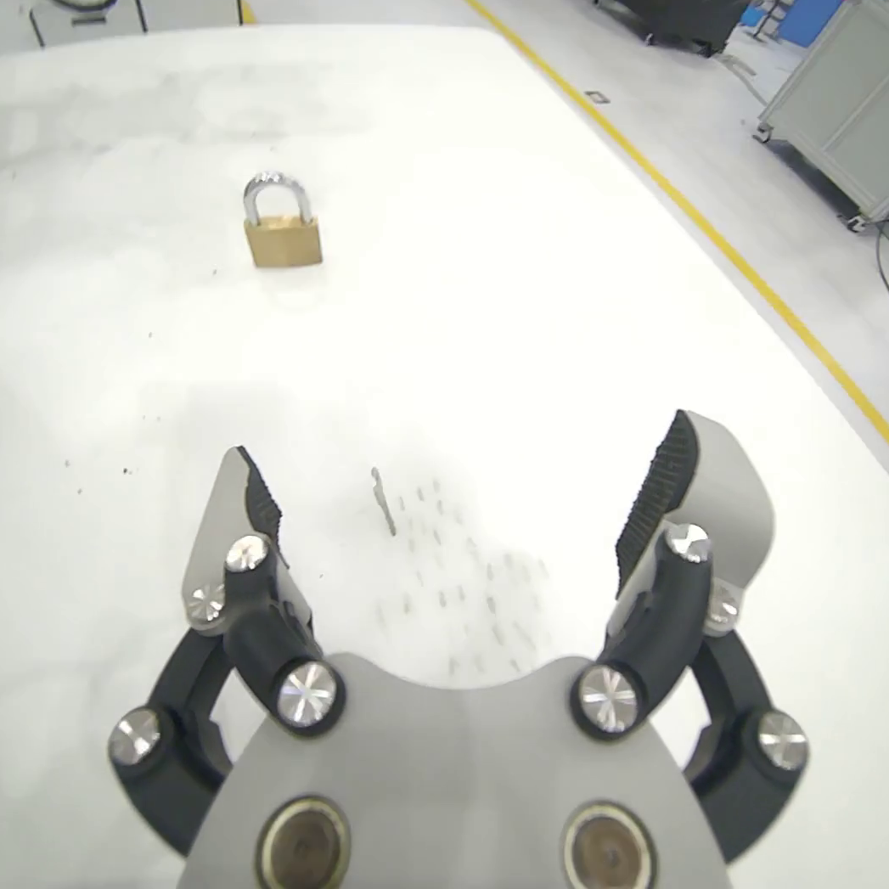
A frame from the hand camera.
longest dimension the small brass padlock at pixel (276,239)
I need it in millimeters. Somewhere around 61 millimeters.
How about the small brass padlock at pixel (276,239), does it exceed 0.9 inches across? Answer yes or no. yes
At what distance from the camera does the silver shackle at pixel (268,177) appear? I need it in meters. Around 0.22 meters.
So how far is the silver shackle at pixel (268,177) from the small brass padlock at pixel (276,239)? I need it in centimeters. I get 4 centimeters.
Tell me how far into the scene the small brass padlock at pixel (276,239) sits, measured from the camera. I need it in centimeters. Close to 26 centimeters.
